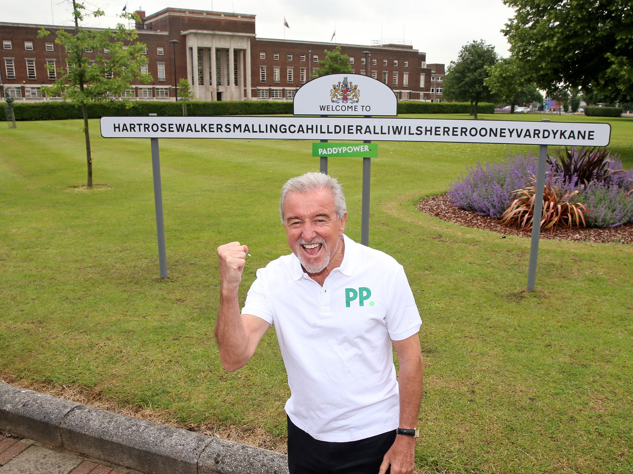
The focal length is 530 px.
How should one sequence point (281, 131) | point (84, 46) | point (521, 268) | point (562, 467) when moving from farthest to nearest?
point (84, 46) > point (521, 268) > point (281, 131) > point (562, 467)

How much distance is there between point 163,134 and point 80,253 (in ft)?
10.2

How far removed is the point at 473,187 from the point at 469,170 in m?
1.80

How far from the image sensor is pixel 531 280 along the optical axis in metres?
5.98

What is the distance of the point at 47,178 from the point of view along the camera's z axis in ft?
49.5

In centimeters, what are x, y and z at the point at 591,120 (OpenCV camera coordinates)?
(3293, -1400, 6353)

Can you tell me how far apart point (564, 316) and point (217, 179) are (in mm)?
11298

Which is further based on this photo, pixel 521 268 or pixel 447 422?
pixel 521 268

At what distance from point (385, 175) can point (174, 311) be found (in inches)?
440

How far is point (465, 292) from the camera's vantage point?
238 inches

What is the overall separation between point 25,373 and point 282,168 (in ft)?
44.0

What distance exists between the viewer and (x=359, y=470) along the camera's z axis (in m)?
2.20

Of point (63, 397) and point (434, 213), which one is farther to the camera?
point (434, 213)

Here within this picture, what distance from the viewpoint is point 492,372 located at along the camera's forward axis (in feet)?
13.9

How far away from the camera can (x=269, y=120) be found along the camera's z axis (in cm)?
520

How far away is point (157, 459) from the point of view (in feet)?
10.9

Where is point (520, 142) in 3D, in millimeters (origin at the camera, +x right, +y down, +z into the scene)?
(1991, -930, 5195)

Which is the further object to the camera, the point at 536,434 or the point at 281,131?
the point at 281,131

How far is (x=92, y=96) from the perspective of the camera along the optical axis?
41.3 ft

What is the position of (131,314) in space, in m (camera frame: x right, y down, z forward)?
(-1.90, 0.80, 5.46)

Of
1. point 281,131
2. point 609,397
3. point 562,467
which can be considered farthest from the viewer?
point 281,131

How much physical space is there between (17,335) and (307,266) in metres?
3.94

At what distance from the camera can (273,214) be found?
1038cm
